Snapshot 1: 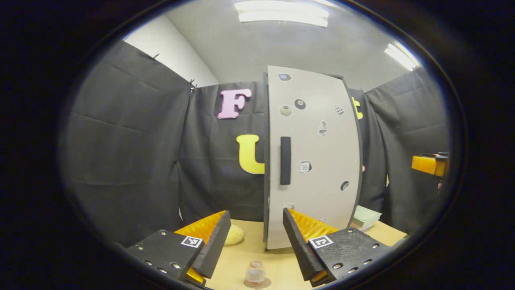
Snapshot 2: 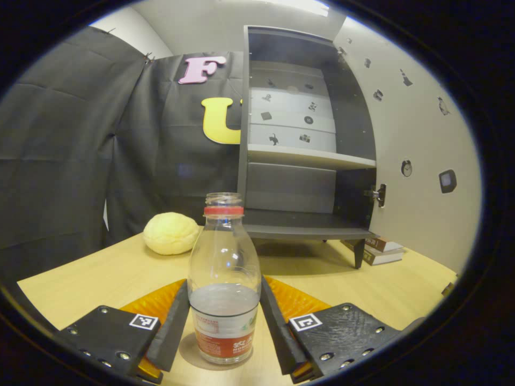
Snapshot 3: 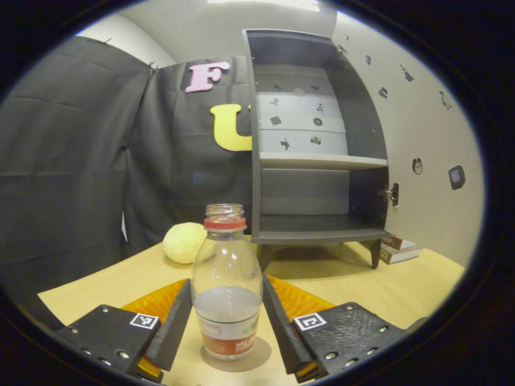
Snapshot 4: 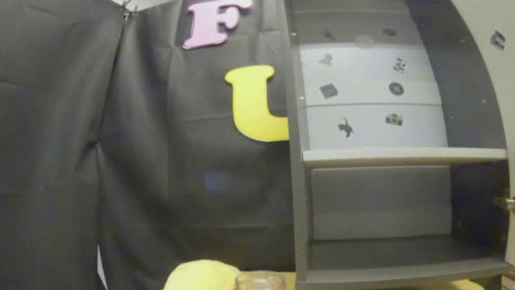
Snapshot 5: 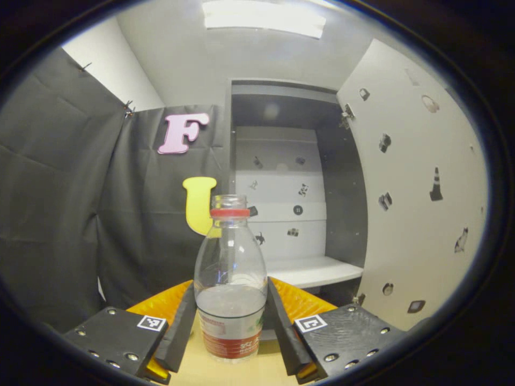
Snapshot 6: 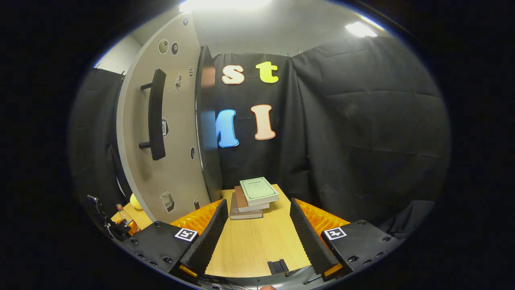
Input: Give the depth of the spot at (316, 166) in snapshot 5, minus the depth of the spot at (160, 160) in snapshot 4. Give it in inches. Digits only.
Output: -8.3
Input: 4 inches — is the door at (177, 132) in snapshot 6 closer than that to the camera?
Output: no
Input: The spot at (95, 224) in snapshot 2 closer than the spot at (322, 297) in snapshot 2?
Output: no
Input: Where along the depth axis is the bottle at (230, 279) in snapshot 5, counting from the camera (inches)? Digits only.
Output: 3.8
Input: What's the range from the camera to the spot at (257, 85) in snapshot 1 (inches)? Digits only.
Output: 43.0
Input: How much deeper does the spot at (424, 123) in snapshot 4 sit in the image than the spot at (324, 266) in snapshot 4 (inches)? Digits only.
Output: 7.2
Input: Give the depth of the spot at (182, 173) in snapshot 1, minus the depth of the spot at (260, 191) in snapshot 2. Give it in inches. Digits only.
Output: 10.1
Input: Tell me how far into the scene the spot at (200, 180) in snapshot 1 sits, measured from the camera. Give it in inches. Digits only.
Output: 34.6
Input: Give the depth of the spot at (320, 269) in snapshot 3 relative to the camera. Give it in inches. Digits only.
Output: 16.6
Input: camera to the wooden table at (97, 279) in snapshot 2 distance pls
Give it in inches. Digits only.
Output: 7.9
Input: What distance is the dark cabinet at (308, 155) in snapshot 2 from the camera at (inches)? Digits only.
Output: 14.6
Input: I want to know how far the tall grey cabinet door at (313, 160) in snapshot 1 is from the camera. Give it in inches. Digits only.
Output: 15.2
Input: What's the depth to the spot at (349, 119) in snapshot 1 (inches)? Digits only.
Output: 15.4
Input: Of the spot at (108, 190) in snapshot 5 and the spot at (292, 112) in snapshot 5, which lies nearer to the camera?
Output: spot at (292, 112) in snapshot 5
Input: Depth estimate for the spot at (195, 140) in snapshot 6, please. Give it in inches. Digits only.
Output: 15.6
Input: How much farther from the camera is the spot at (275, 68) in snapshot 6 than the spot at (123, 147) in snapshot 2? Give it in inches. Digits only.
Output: 10.5
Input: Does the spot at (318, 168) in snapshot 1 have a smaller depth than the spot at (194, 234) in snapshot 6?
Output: no
